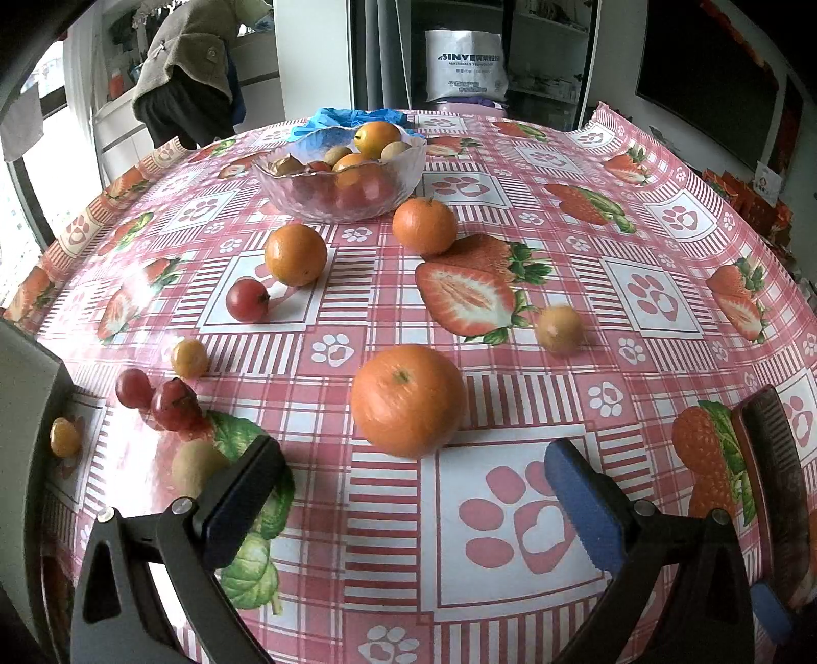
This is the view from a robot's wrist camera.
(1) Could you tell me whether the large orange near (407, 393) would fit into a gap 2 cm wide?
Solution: no
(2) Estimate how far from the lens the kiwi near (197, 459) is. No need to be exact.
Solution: approx. 9 cm
